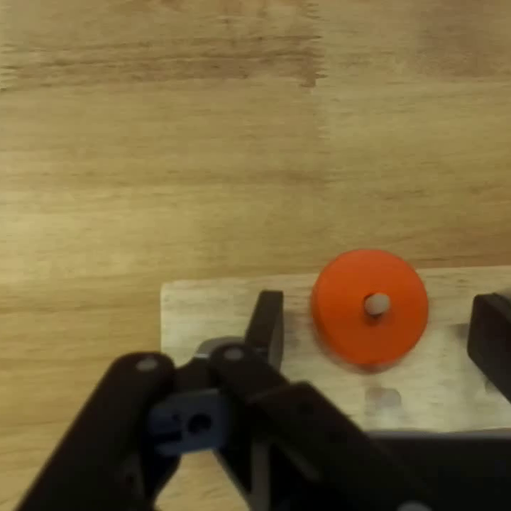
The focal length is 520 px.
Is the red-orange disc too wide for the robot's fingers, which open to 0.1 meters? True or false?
false

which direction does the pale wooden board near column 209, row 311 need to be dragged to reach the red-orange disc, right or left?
right

